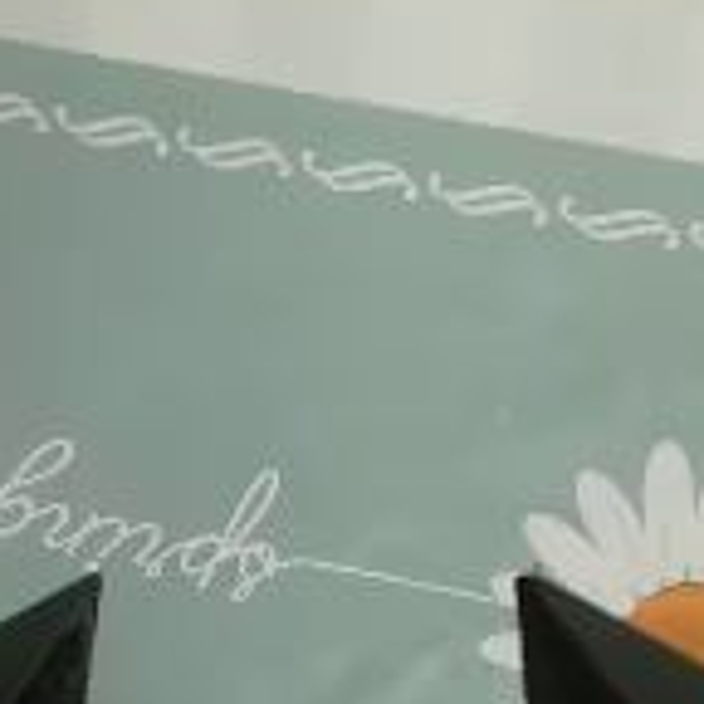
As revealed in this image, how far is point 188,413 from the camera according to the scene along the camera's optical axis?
0.345m

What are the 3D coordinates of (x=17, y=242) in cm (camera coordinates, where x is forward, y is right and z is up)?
(33.8, -10.2, 3.4)

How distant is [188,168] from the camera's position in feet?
1.069

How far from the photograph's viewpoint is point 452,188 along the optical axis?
0.318m

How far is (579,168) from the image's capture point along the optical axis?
0.313m

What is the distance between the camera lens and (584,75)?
30.6 centimetres

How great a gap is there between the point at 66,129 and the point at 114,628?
0.533ft

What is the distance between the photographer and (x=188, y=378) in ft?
1.122

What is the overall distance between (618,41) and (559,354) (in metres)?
0.087

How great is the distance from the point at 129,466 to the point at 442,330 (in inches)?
4.27

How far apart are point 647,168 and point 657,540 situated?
10.9cm

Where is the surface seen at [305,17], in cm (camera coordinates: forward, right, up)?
(31.1, -1.3, 9.2)

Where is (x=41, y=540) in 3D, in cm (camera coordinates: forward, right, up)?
(36.3, -10.2, -6.2)

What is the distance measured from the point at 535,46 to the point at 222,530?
0.564 ft

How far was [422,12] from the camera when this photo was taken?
307 mm

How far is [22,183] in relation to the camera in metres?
0.333

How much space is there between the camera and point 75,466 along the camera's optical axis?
354 mm

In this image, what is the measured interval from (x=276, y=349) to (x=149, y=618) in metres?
0.103
